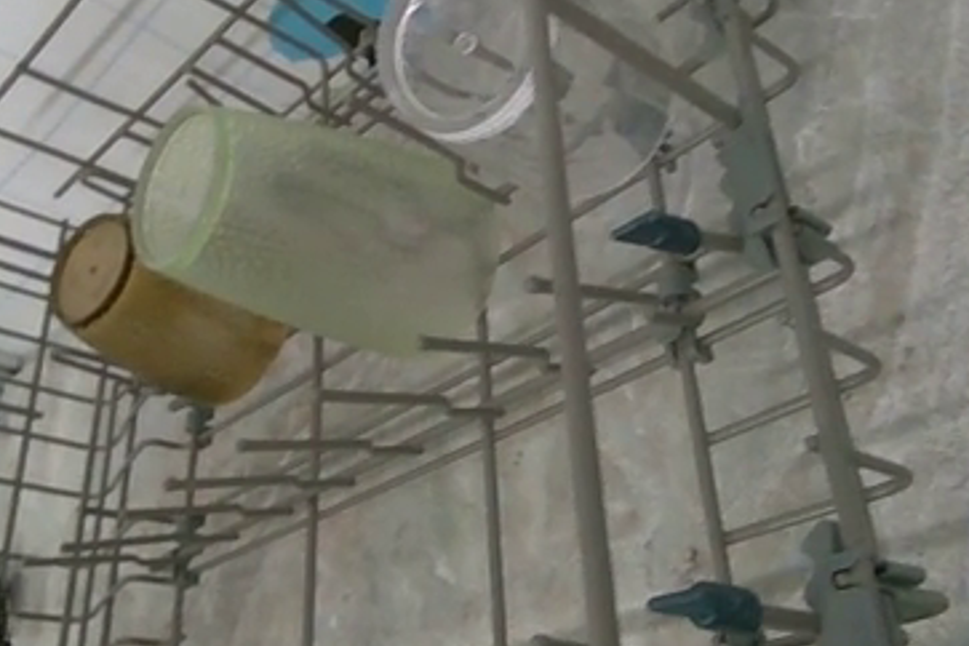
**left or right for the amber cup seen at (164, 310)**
left

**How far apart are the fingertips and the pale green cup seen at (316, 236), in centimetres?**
about 26.2 centimeters

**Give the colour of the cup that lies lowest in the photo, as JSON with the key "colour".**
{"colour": "amber"}

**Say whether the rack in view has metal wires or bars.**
Yes, the rack has metal wires or bars.

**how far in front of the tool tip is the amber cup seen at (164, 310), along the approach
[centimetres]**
about 28.4 centimeters

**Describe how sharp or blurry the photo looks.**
The photo looks somewhat soft and blurry, with little fine detail.

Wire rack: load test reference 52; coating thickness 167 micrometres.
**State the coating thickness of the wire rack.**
The coating thickness of the wire rack is 167 micrometres.

